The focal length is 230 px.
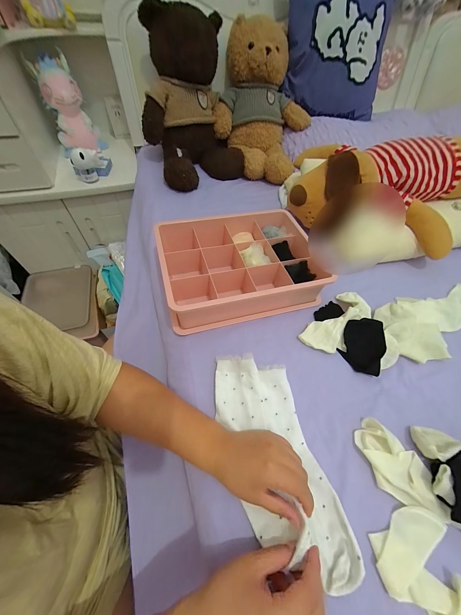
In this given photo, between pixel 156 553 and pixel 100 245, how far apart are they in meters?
0.872

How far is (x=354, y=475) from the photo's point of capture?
30.8cm

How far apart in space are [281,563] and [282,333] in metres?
0.283

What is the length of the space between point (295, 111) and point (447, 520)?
0.954 meters

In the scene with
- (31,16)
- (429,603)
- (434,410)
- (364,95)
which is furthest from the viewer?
(364,95)

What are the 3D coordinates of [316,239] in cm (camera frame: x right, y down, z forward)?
(20.9, -16.5, 56.1)

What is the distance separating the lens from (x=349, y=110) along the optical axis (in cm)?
80.6

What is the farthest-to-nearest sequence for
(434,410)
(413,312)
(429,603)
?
(413,312) > (434,410) > (429,603)

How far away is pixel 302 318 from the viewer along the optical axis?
0.434 metres

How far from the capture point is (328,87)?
72.2cm

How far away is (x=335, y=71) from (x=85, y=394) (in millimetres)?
1052

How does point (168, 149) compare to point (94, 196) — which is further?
point (94, 196)

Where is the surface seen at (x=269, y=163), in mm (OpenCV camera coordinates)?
(116, -426, 683)

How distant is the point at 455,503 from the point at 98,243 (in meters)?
1.075

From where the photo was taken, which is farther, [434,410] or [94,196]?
[94,196]

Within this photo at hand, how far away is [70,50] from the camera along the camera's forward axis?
30.61 inches

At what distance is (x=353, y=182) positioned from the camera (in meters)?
0.479

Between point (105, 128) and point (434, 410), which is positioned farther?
point (105, 128)

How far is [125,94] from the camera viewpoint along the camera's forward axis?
0.746 m

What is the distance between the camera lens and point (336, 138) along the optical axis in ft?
2.448

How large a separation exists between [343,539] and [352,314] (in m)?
0.309

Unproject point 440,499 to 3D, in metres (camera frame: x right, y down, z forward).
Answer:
(0.261, 0.238, 0.287)

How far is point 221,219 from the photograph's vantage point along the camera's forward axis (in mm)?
494
